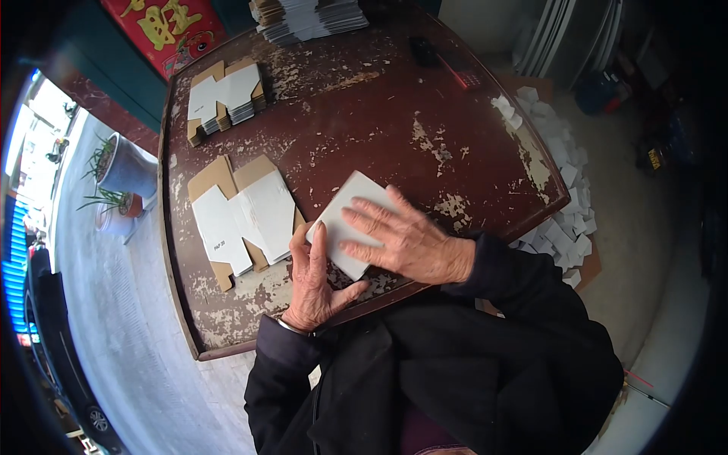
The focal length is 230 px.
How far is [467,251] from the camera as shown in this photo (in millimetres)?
255

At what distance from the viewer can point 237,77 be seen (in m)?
0.417

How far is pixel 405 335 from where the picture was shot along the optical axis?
276 mm

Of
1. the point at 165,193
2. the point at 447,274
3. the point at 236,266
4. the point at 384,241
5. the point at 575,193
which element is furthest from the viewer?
the point at 575,193

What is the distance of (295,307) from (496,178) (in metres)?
0.424

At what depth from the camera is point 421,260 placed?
0.250 m

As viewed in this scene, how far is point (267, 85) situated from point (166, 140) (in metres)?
0.314

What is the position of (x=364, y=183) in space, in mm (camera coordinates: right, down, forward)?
(7, -56, 302)

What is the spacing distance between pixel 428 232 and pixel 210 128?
19.66 inches

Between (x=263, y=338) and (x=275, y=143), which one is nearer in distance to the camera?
(x=263, y=338)

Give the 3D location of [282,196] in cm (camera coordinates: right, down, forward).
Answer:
(-13.1, -5.3, 38.8)

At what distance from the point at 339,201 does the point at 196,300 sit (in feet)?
1.144

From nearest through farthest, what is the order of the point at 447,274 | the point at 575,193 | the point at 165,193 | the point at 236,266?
the point at 447,274
the point at 236,266
the point at 165,193
the point at 575,193

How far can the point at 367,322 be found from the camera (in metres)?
0.365

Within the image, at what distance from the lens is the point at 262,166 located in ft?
1.334

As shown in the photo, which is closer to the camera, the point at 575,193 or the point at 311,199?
the point at 311,199

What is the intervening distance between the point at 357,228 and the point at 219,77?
1.779 feet

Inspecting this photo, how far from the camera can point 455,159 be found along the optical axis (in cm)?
40.3

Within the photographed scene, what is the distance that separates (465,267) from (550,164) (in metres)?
0.390

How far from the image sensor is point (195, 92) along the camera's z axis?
42.6 cm

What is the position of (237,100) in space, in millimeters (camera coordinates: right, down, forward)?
(-261, -271, 398)

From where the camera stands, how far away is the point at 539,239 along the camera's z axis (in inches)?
34.67

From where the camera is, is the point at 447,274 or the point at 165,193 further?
the point at 165,193
